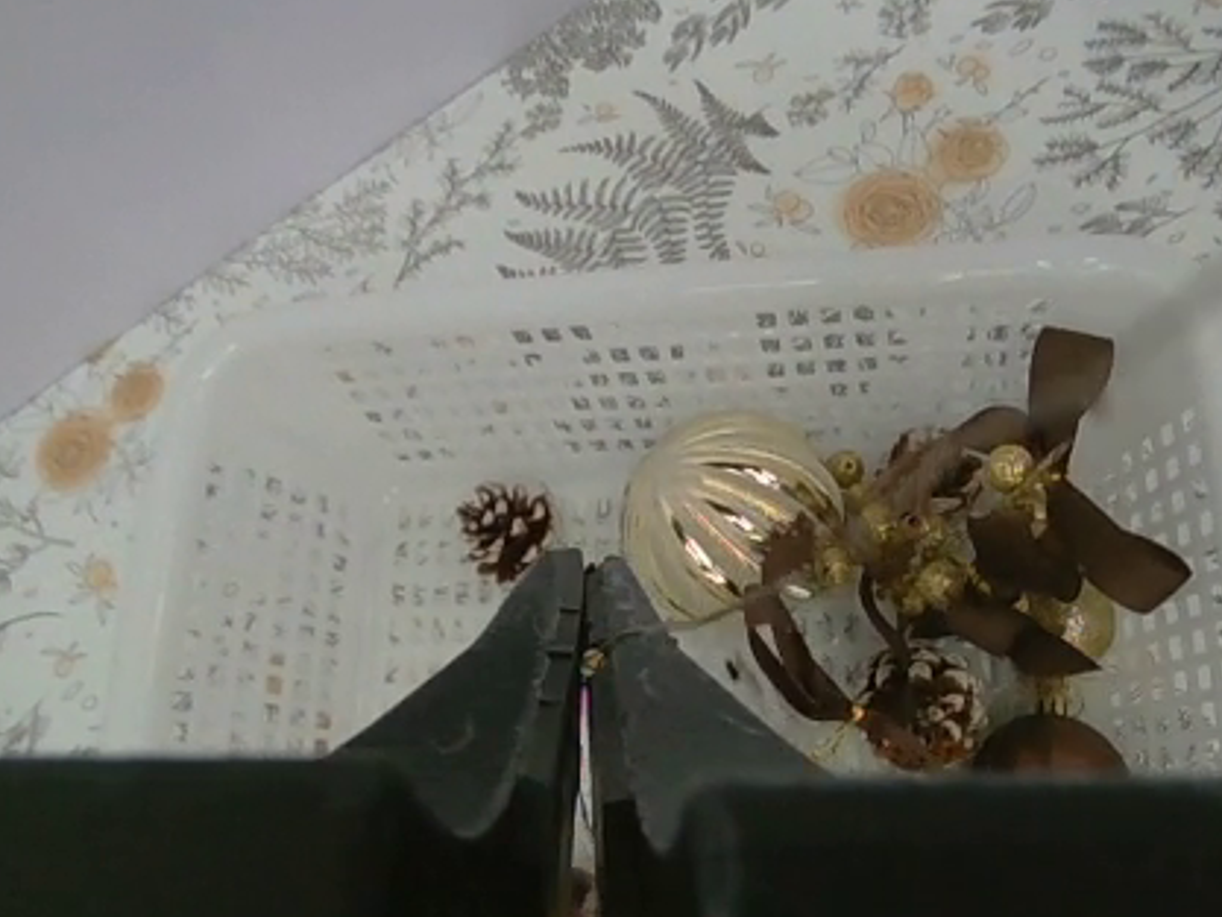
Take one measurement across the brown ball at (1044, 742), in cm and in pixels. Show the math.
Real span ≈ 3.7 cm
Edge pixels: (983, 742), (1109, 742)
Span in pixels = 1109 − 983 = 126 px
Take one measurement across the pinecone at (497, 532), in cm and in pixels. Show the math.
Real span ≈ 3.3 cm
Edge pixels: (472, 558), (534, 496)
Span in pixels = √((534 − 472)² + (558 − 496)²) = 88 px
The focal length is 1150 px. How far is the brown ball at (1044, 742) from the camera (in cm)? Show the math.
Depth = focal length × real span / span in pixels = 1150 × 3.7 / 126 = 33.8 cm
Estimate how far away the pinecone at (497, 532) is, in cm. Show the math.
Depth = focal length × real span / span in pixels = 1150 × 3.3 / 88 = 43.1 cm
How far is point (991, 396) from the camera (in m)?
0.393
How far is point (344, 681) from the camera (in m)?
0.459
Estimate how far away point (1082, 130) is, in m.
0.465
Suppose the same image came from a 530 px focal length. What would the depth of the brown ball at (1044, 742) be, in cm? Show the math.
Depth = focal length × real span / span in pixels = 530 × 3.7 / 126 = 15.6 cm
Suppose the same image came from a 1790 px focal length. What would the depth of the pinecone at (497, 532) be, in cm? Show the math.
Depth = focal length × real span / span in pixels = 1790 × 3.3 / 88 = 67.1 cm
